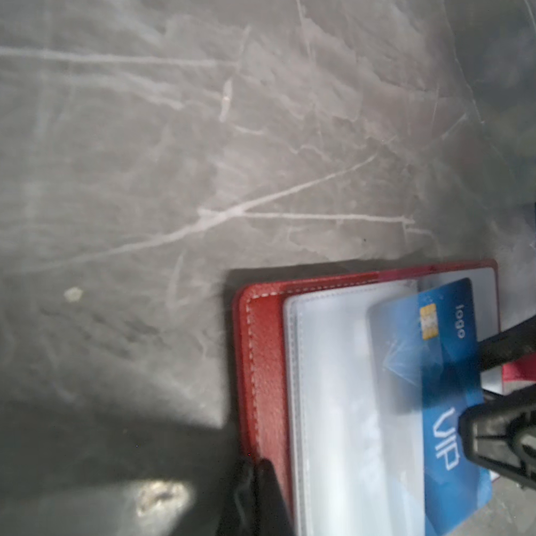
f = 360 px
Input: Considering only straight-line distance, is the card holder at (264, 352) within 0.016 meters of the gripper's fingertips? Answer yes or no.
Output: No
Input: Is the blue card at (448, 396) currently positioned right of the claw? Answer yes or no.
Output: Yes
